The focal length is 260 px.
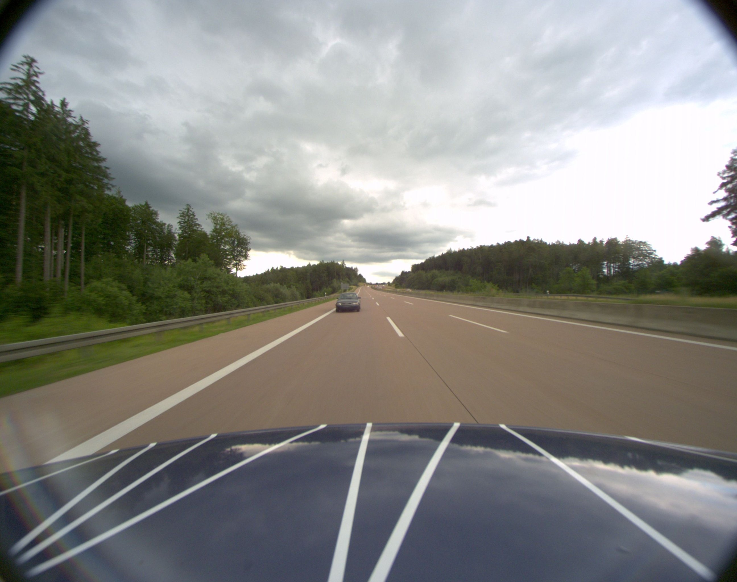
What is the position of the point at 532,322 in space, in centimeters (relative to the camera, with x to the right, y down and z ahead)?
(740, 130, 1177)

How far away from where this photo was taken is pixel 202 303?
52.7 meters

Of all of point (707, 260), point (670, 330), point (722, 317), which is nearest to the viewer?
point (722, 317)

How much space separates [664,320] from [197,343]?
1515 centimetres

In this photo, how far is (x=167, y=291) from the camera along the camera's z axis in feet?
142

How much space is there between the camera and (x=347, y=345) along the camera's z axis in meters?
7.85

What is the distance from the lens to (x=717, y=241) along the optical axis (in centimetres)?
4269

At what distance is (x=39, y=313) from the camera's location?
3166 centimetres

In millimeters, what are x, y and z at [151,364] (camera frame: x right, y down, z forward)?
(-5336, 1727, 6322)

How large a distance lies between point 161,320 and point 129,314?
30.6ft

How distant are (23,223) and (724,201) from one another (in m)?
117

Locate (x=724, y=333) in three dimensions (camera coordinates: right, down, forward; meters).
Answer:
(9.26, 1.03, 6.75)

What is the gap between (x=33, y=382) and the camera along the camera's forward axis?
4925mm

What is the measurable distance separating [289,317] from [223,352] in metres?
9.62

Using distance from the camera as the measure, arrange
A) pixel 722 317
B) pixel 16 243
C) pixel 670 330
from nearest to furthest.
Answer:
pixel 722 317 → pixel 670 330 → pixel 16 243

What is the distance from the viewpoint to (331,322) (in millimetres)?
13648

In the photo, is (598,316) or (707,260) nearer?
(598,316)

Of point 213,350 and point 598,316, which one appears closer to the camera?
point 213,350

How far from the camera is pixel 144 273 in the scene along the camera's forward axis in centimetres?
6007

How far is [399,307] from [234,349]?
17.5m

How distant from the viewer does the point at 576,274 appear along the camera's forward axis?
69.2m

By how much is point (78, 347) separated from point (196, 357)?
2.20m

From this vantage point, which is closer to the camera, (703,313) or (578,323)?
(703,313)
